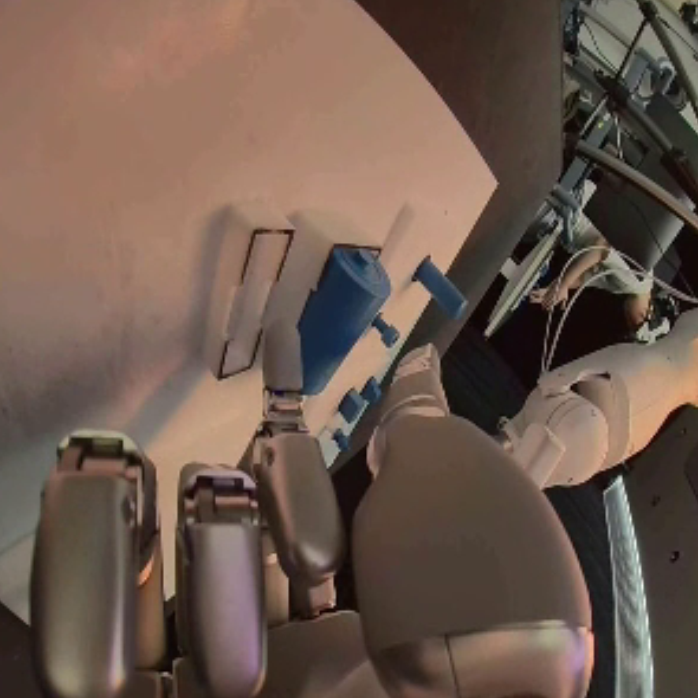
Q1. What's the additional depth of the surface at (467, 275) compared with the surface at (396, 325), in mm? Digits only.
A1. 134

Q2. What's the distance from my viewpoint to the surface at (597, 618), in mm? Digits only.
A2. 1232

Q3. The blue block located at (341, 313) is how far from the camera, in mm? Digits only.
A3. 131

